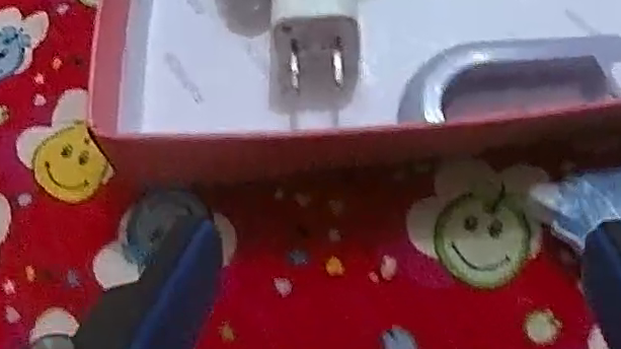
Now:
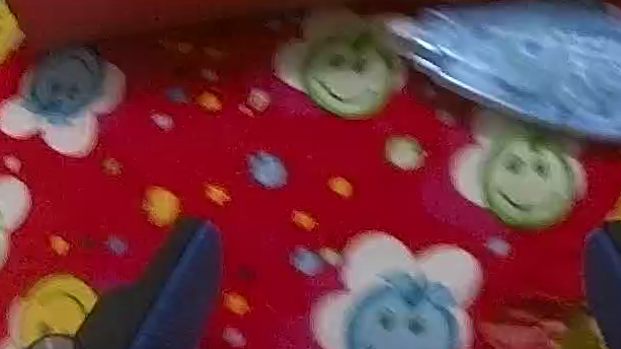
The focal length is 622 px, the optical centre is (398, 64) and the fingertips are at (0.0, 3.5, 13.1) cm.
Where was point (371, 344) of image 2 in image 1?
out of view
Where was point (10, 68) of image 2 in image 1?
[103, 206]
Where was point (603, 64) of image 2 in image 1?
out of view
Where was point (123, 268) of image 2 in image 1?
out of view
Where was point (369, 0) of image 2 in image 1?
[503, 150]
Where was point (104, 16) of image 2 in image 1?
[216, 170]
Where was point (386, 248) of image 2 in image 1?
out of view
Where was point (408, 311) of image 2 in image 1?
out of view
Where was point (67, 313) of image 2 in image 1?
out of view
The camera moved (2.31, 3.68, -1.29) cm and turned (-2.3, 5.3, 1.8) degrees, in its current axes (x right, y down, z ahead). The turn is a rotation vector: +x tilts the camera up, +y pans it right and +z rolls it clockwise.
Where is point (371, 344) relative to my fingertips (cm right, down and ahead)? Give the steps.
Match in image 1: out of view, so can't triangulate
Estimated depth ≈ 13.6 cm
Right of the camera ≈ -0.6 cm
Down from the camera ≈ 6.6 cm
Offset = (right, down, depth) - fingertips = (-0.6, 6.6, 13.6) - (0.0, 3.5, 13.1) = (-0.6, 3.1, 0.5) cm
Between the fingers? no
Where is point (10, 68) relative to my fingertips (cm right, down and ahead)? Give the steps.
Match in image 1: (103, 206)
Lens distortion: too large to triangulate
Estimated depth ≈ 17.0 cm
Right of the camera ≈ -12.3 cm
Down from the camera ≈ 0.1 cm
Offset = (right, down, depth) - fingertips = (-12.3, 0.1, 17.0) - (0.0, 3.5, 13.1) = (-12.3, -3.4, 3.9) cm
Between the fingers? no
